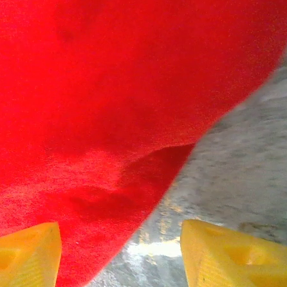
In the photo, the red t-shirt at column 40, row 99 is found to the left of the gripper.
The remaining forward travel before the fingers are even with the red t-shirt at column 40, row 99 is 4cm.
